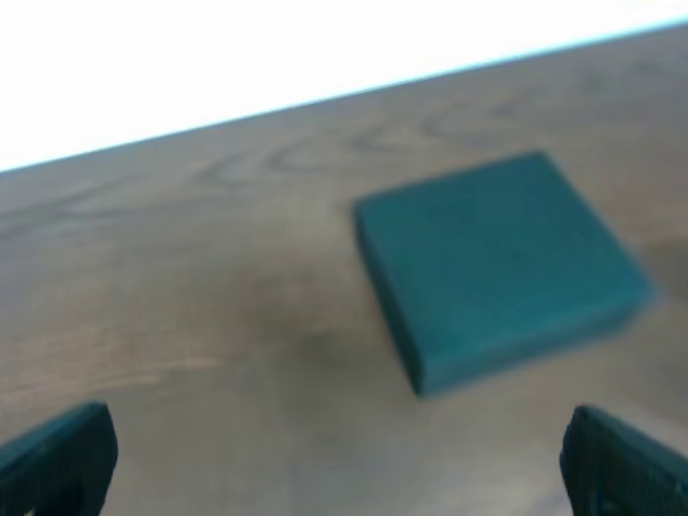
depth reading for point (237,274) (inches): 20.8
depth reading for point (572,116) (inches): 25.0
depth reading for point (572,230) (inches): 16.9
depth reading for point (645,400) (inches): 17.1
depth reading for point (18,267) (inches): 21.6
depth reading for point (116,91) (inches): 24.8
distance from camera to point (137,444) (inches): 17.1
